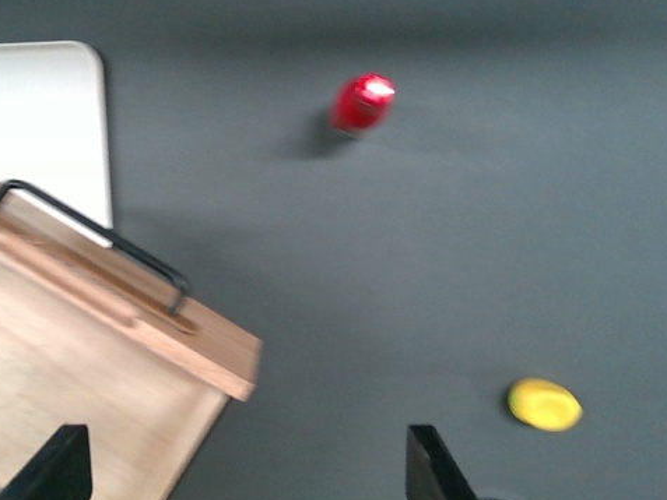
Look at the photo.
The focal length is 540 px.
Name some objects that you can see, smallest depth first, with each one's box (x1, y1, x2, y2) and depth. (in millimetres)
red cylindrical object: [330, 73, 396, 134], 490 mm
yellow round object: [508, 378, 583, 432], 650 mm

